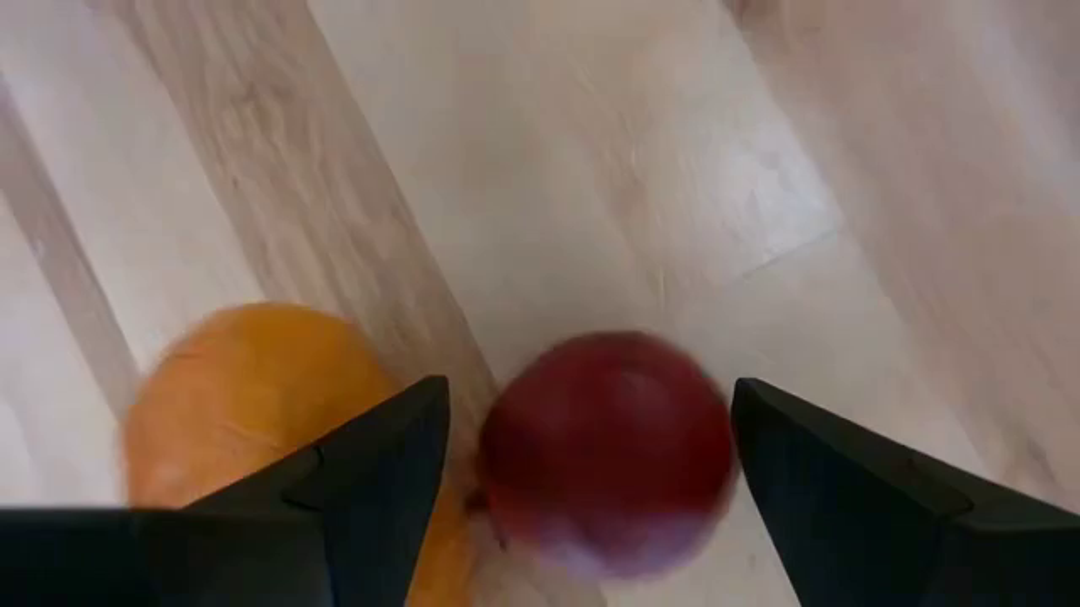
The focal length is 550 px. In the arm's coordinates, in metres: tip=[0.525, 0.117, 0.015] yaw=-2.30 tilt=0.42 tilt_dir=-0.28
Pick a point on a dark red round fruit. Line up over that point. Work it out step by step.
Dark red round fruit: at (610, 454)
Spot straight below the gripper: (594, 401)
Offset right in the image: about 0.003 m
Offset up in the image: about -0.008 m
Image right, in the arm's axes = (cos(yaw), sin(yaw)) = (cos(-2.30), sin(-2.30)) = (-0.666, -0.746)
Image up, in the arm's axes = (-sin(yaw), cos(yaw)) = (0.746, -0.666)
Move = offset right * image right + offset up * image up = 0.003 * (-0.666, -0.746) + (-0.008) * (0.746, -0.666) = (-0.008, 0.003) m
Goal = tip + move = (0.525, 0.117) + (-0.008, 0.003) = (0.517, 0.120) m
Distance to move = sqrt((-0.008)^2 + 0.003^2) = 0.009 m
Lined up before moving (within 0.02 m)? 0.009 < 0.02, so yes
